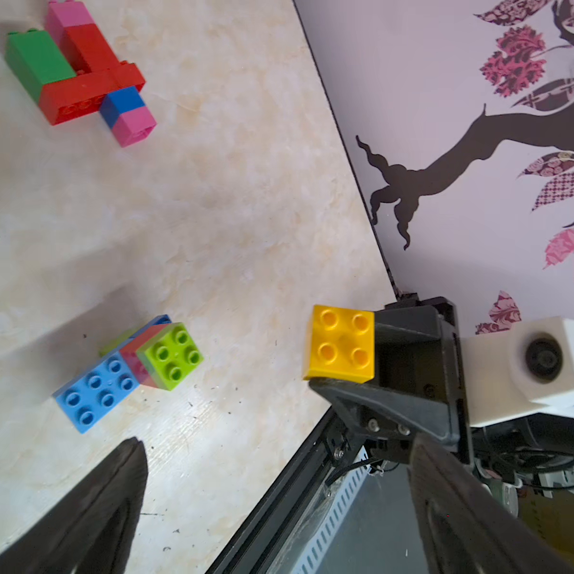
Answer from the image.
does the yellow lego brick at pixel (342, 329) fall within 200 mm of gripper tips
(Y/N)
Y
